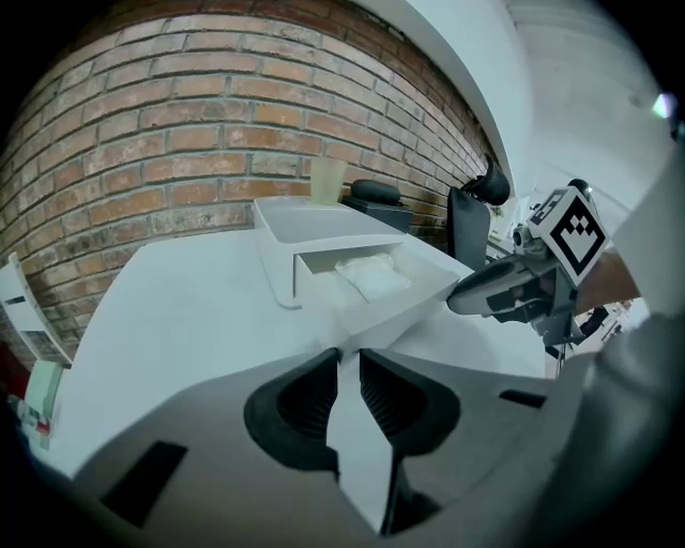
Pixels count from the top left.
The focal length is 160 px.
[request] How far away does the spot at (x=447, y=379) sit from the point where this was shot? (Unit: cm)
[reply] 6.0 centimeters
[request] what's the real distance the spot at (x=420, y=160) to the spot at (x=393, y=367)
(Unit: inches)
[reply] 28.4 inches
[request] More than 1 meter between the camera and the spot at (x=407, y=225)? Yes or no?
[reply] no
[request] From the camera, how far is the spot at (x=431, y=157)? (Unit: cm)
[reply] 55.0 centimeters
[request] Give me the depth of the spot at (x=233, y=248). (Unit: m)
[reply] 0.278 meters
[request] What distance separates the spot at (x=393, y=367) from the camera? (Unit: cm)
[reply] 7.8 centimeters
